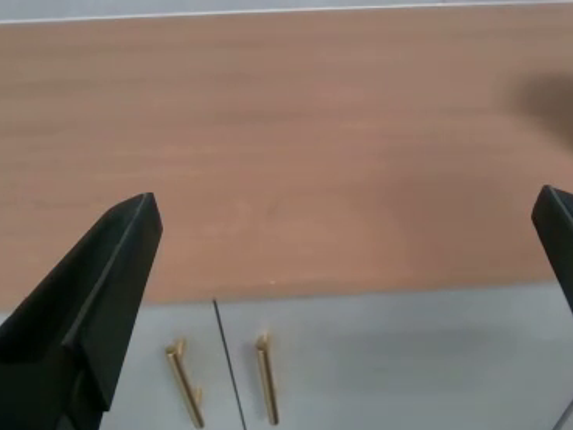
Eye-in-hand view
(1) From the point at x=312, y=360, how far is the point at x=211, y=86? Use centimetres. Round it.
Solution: About 37 cm.
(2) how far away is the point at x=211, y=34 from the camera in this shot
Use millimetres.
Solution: About 800 mm.
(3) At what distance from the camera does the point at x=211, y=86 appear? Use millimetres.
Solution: About 665 mm.
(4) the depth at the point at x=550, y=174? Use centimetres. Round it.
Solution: About 50 cm.
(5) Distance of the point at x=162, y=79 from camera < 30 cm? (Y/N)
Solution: N.
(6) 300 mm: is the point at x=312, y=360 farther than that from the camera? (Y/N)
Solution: Y.
